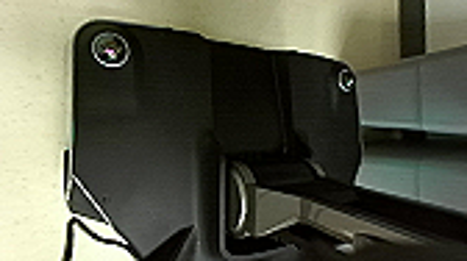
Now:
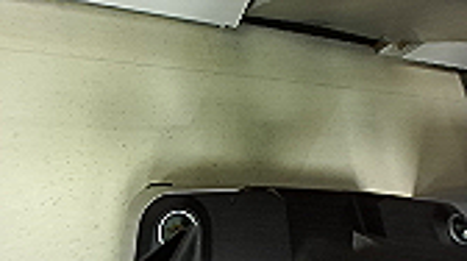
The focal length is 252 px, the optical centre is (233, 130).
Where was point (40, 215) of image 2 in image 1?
out of view
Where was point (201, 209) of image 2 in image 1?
[132, 37]
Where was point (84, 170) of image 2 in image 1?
[12, 20]
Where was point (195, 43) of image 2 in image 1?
out of view
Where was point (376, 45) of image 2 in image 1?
out of view
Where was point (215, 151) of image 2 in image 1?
[154, 15]
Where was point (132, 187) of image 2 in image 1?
[69, 42]
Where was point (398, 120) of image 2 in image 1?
[334, 7]
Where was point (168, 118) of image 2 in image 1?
out of view
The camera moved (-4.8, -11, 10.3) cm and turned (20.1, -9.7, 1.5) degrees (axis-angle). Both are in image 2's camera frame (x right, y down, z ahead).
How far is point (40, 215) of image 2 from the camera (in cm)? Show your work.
Match in image 1: out of view, so can't triangulate
Depth by eye ≈ 56.1 cm
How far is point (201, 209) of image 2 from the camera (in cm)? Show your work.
Match in image 1: (132, 37)
Lens distortion: small
Corrected for the turn = (132, 37) rotated by (-20.1, 9.7, -1.5) degrees = (182, 133)
Disparity in y = 133 - 209 = -76 px
Pixels from centre = 133 - 130 = 3 px
Depth = (focal length * move down - pixels from centre * move ahead) / disparity = (252 * (-11) - 3 * 10.3) / (-76) = (-2772 - 30.9) / (-76) = -2802.9 / (-76) = 36.9 cm
